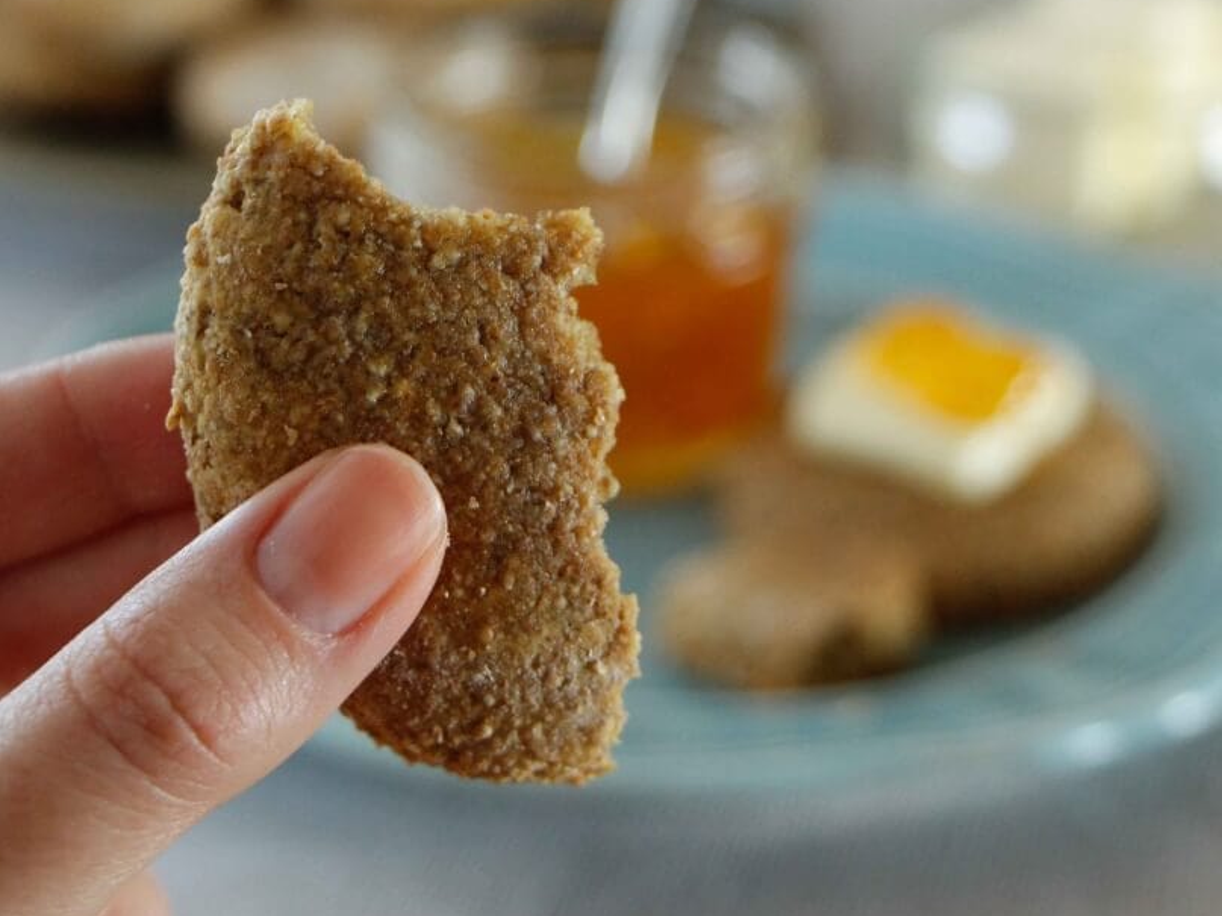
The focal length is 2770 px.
what's the real distance the bitten scone seen at <439, 394> to the pat of butter seen at <942, 400>
(in meters) Answer: 0.158 meters
will need to grip the bitten scone seen at <439, 394>, how wide is it
(in meters) Answer: 0.039 meters
What is the depth value of the bitten scone seen at <439, 394>? (in meters) Answer: 0.254 meters
The bitten scone seen at <439, 394> and the pat of butter seen at <942, 400>: which is the larger item? Answer: The bitten scone
Work out how far the jar of marmalade seen at <650, 221> is from the camera's viewpoint. (in meters) Answer: 0.405 meters
